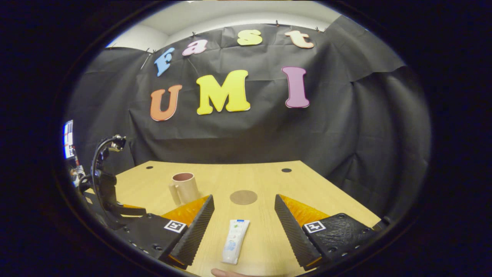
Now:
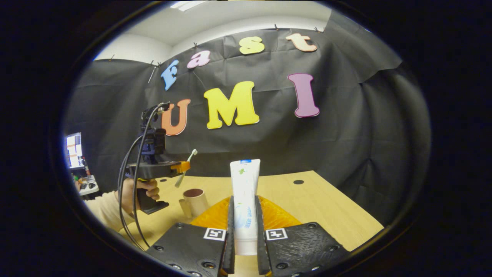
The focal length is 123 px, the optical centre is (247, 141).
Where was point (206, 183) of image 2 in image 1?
[194, 169]
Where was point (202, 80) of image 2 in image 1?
[196, 67]
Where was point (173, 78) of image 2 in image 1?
[167, 65]
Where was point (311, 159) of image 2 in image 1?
[298, 149]
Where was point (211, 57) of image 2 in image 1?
[208, 46]
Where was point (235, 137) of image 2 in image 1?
[225, 124]
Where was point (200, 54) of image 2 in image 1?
[197, 43]
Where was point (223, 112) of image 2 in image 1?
[215, 98]
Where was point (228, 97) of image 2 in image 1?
[221, 84]
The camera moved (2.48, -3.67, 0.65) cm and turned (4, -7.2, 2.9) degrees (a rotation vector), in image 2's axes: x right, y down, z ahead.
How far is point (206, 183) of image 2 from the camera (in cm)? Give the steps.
Same point in image 1: (194, 169)
Lens distortion: too large to triangulate
Depth by eye ≈ 64.6 cm
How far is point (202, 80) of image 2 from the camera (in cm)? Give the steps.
Same point in image 1: (196, 67)
Lens distortion: too large to triangulate
Depth by eye ≈ 82.4 cm
